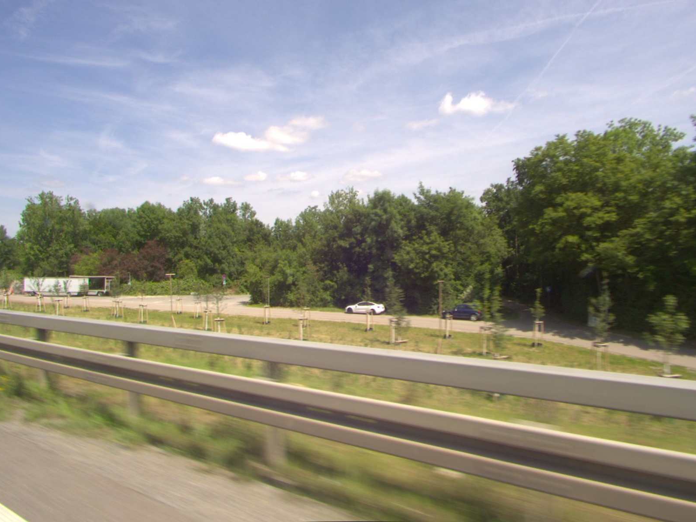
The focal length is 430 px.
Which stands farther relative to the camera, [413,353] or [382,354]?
[413,353]

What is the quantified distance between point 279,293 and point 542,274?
33.7 meters

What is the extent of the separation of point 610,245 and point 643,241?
266 centimetres

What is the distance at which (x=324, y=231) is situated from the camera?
5629 centimetres

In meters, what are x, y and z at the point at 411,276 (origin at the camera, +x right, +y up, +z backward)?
(7.06, -1.67, -47.09)

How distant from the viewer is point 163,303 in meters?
62.5

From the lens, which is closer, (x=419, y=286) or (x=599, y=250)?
(x=599, y=250)

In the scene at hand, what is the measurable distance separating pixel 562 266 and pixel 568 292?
8.72ft

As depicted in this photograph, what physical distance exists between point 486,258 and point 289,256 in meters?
26.7

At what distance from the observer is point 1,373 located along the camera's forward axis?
6540 millimetres

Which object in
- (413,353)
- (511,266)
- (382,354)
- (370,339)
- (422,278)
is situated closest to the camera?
(382,354)

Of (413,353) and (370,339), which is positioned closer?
(413,353)

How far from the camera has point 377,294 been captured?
5099 cm

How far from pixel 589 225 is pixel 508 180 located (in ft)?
125

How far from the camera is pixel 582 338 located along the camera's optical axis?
34.1m

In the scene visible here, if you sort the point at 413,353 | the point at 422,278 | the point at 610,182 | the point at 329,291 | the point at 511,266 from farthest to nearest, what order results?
1. the point at 511,266
2. the point at 329,291
3. the point at 422,278
4. the point at 610,182
5. the point at 413,353

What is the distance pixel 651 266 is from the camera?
106 feet

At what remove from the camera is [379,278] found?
168 ft

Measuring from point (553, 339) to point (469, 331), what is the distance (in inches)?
277

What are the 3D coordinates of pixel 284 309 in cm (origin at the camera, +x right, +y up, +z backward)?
(-810, -589, -5455)

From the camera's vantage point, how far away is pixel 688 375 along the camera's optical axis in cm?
2486

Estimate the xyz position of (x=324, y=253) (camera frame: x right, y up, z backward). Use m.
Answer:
(-3.09, 0.92, -55.79)

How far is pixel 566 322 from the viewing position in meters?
41.7
